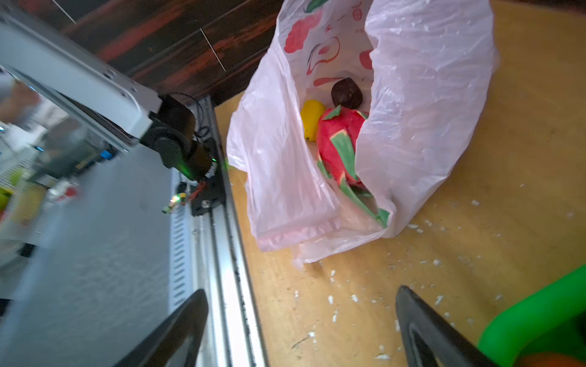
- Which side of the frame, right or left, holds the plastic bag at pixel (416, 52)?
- Right.
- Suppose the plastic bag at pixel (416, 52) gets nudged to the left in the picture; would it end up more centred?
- Yes.
